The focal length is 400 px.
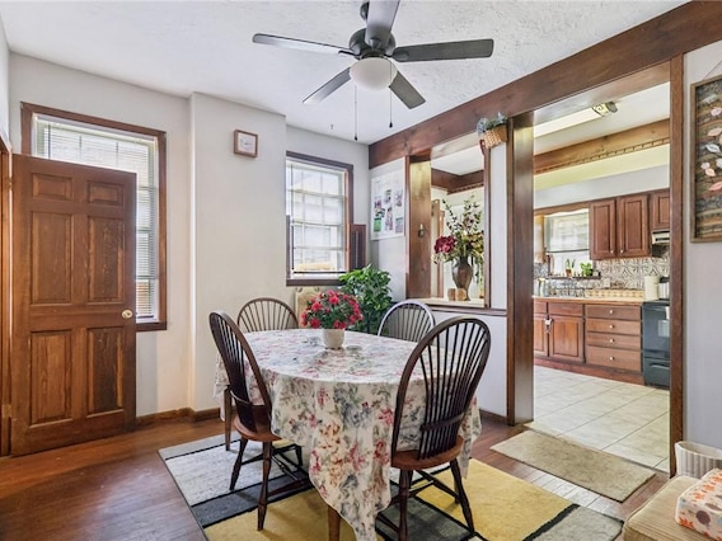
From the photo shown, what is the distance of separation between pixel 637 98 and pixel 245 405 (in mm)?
4226

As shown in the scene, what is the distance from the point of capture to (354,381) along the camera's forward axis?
62.9 inches

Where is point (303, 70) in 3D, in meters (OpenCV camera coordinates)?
(-0.44, -1.53, 3.07)

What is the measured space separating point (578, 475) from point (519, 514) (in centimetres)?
65

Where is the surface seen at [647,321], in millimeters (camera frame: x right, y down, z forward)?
(3124, 560, 4303)

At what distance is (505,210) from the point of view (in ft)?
11.0

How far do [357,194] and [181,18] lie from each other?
264cm

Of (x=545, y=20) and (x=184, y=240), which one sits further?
(x=184, y=240)

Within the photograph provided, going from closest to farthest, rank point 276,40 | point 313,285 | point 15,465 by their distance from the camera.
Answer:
point 276,40
point 15,465
point 313,285

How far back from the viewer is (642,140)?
438 cm

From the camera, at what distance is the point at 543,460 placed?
259 cm

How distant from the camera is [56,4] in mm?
2371

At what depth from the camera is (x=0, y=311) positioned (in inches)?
101

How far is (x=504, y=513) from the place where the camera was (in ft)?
6.57

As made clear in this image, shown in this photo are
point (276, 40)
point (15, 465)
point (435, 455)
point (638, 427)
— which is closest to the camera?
point (435, 455)

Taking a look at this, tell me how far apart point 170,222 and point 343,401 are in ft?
8.80

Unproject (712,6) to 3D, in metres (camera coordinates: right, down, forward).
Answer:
(1.93, -1.45, 2.16)

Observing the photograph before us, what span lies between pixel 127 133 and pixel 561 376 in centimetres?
526

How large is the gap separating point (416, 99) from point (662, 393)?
13.0ft

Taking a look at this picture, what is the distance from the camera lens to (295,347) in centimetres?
235

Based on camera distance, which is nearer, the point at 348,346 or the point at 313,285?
the point at 348,346

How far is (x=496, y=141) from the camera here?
330cm

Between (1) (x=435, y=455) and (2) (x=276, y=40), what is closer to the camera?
(1) (x=435, y=455)
